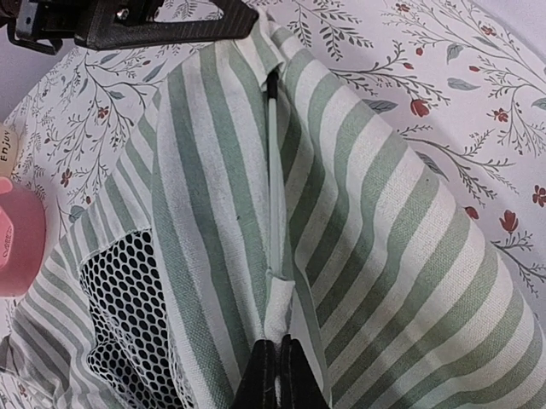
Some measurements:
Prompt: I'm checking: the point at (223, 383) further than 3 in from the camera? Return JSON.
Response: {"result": true}

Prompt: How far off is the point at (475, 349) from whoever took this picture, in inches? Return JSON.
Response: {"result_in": 3.4}

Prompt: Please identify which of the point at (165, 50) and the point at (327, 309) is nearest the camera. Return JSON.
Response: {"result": "point at (327, 309)"}

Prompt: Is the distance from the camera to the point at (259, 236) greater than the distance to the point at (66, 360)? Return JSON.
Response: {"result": false}

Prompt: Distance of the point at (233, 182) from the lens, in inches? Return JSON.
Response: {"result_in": 4.8}

